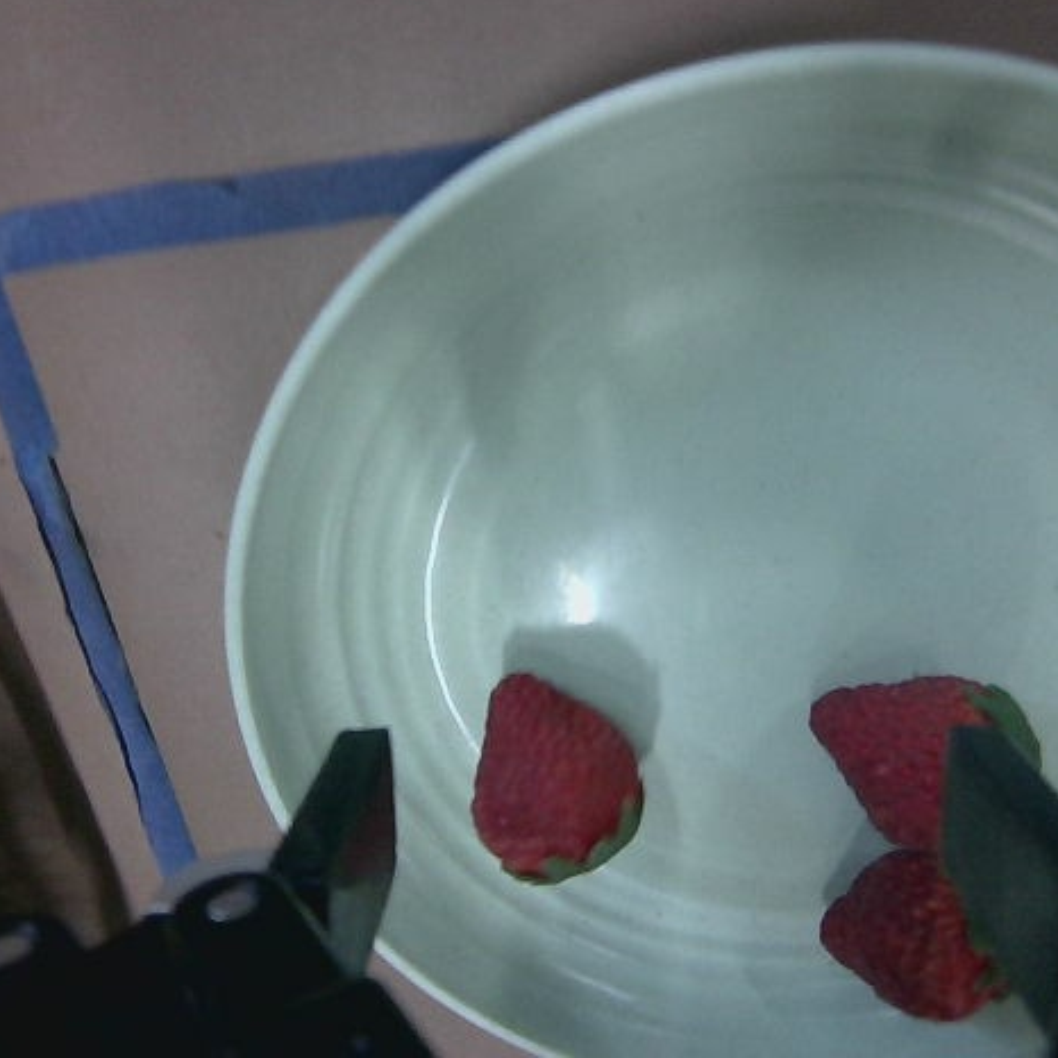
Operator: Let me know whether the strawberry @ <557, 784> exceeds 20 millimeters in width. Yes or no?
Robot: yes
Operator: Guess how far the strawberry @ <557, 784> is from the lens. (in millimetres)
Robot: about 191 millimeters
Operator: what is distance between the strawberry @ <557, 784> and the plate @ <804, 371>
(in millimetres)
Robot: about 85 millimeters
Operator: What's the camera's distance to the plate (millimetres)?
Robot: about 174 millimeters
